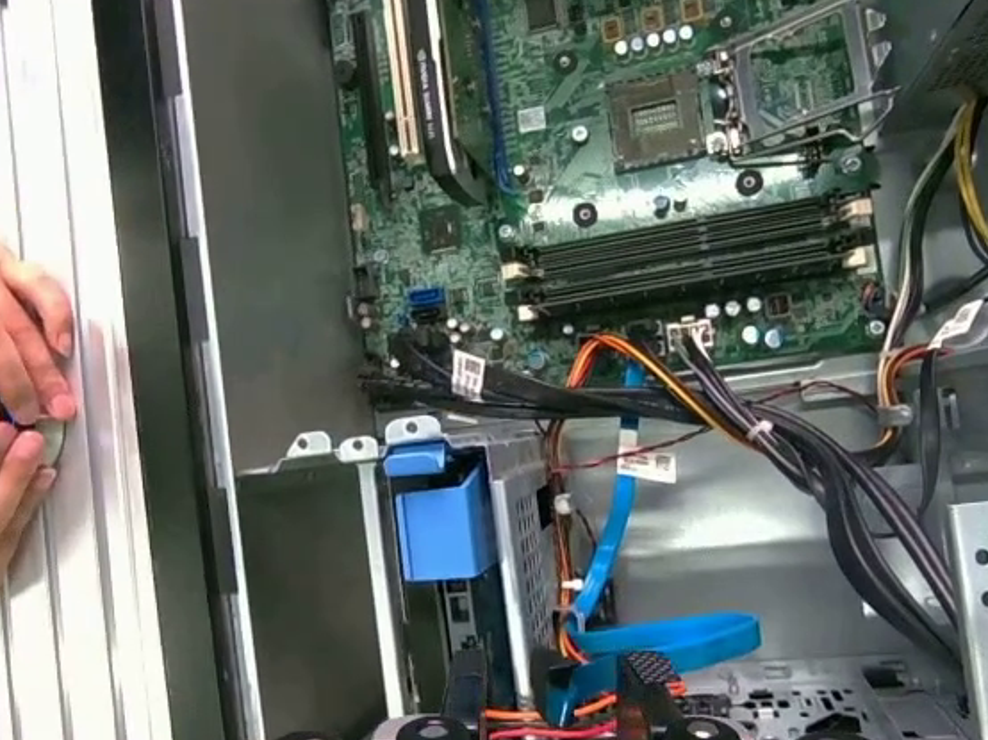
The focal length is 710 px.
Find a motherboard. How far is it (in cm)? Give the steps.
Pixel: (582, 154)
Edges: (348, 178), (876, 178)
Size in pixels = 876 - 348 = 528 px
Actual size ≈ 25.6 cm
Depth = focal length × actual size / size in pixels = 710 × 25.6 / 528 = 34.4 cm
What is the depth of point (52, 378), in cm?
42.0
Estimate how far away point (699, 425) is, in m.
0.283
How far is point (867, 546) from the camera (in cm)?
21.9
